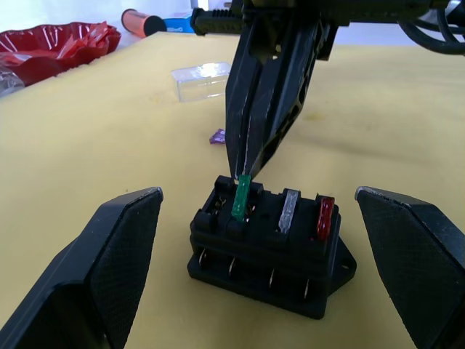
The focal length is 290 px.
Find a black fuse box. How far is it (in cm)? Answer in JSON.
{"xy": [267, 246], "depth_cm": 11.8}
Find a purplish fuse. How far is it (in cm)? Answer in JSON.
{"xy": [217, 136], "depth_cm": 23.2}
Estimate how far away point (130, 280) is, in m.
0.073
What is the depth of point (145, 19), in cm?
53.8
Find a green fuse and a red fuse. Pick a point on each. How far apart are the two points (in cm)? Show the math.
Green fuse: at (241, 198), depth ≈ 12.6 cm
Red fuse: at (325, 217), depth ≈ 11.7 cm
Difference across the image ≈ 3.5 cm
Depth difference = 12.6 − 11.7 = 0.9 cm
Distance = √(difference across the image² + depth difference²) = √(3.5² + 0.9²) = 3.6 cm
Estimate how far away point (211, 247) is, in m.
0.129
